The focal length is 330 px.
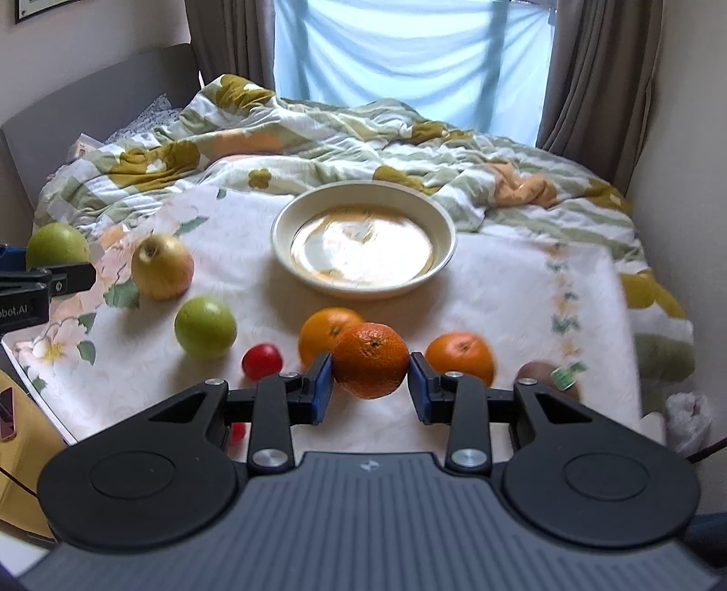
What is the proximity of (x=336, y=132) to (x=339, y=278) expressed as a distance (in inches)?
30.59

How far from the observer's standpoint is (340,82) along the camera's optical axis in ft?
4.695

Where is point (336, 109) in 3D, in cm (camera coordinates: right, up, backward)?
(-13.3, 71.0, -129.5)

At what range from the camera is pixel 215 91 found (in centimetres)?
101.9

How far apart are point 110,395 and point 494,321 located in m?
0.367

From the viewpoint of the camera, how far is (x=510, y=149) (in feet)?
3.508

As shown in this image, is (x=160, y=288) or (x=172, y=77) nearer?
(x=160, y=288)

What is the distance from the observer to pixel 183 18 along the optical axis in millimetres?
1138

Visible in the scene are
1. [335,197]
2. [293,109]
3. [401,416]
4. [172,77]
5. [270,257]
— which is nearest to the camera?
[401,416]

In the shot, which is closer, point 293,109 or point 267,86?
point 293,109

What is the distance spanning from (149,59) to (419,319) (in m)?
1.621

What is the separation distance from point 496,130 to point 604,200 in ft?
2.266

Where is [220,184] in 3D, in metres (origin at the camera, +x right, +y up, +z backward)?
(-0.380, 0.244, -0.792)

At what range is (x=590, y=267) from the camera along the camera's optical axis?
36.0cm

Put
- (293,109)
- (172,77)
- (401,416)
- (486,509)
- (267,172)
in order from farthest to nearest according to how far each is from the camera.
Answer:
(172,77)
(293,109)
(267,172)
(401,416)
(486,509)

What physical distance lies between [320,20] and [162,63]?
0.767 m

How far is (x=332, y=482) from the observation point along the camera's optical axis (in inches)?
2.00

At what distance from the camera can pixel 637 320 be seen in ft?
1.400

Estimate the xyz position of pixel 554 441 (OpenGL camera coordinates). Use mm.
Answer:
(38, -33, -56)

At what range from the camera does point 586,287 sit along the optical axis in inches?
13.36

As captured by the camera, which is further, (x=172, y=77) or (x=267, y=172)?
(x=172, y=77)

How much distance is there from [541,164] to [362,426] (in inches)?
43.16

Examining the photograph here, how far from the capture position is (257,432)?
6.6cm
